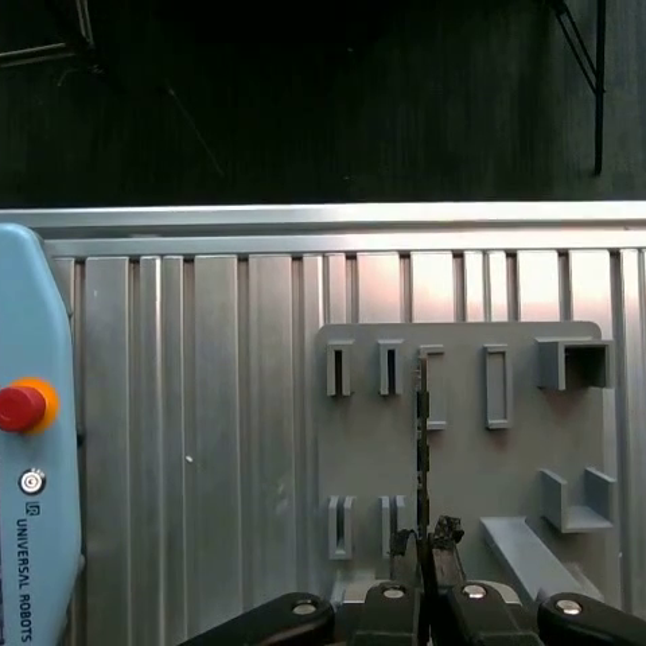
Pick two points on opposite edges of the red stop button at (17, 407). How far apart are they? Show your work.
Real size ~ 2.8 cm
Endpoints: (17, 386), (17, 431)
Size in the image = 431 - 386 = 45 px
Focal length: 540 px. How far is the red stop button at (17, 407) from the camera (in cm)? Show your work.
Depth = focal length * real size / size in the image = 540 * 2.8 / 45 = 33.6 cm
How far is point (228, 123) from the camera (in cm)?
121.5
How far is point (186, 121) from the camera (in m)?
1.212
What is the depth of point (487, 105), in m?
1.241
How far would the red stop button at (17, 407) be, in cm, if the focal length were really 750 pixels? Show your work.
Depth = focal length * real size / size in the image = 750 * 2.8 / 45 = 46.7 cm
